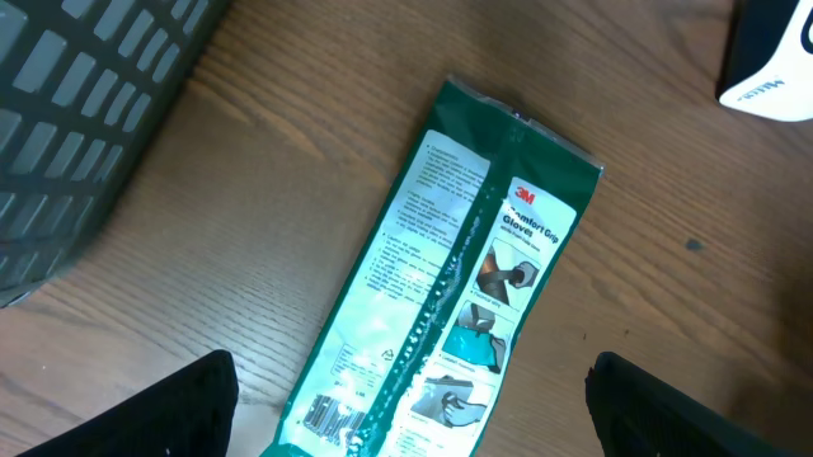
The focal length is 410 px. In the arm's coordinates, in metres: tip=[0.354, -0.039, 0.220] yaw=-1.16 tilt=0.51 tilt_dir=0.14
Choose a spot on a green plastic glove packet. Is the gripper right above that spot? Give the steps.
Green plastic glove packet: at (394, 397)
Going straight down, the gripper lands at: (367, 286)
Offset right in the image ≈ 0.020 m
Offset up in the image ≈ -0.075 m
Image right, in the arm's axes = (cos(yaw), sin(yaw)) = (cos(-1.16), sin(-1.16)) = (0.399, -0.917)
Image up, in the arm's axes = (-sin(yaw), cos(yaw)) = (0.917, 0.399)
Move = offset right × image right + offset up × image up = 0.020 × (0.399, -0.917) + (-0.075) × (0.917, 0.399) = (-0.061, -0.048) m
Goal = tip + move = (0.354, -0.039) + (-0.061, -0.048) = (0.293, -0.087) m
Length of the move = √((-0.061)² + (-0.048)²) = 0.078 m
Lined up (within 0.02 m)? 0.078 ≥ 0.02, so no
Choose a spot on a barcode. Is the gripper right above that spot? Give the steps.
Barcode: at (334, 419)
Going straight down, the gripper lands at: (367, 286)
Offset right in the image ≈ -0.021 m
Offset up in the image ≈ -0.090 m
Image right, in the arm's axes = (cos(yaw), sin(yaw)) = (cos(-1.16), sin(-1.16)) = (0.399, -0.917)
Image up, in the arm's axes = (-sin(yaw), cos(yaw)) = (0.917, 0.399)
Move = offset right × image right + offset up × image up = -0.021 × (0.399, -0.917) + (-0.090) × (0.917, 0.399) = (-0.091, -0.017) m
Goal = tip + move = (0.354, -0.039) + (-0.091, -0.017) = (0.263, -0.056) m
Length of the move = √((-0.091)² + (-0.017)²) = 0.093 m
Lined up (within 0.02 m)? 0.093 ≥ 0.02, so no
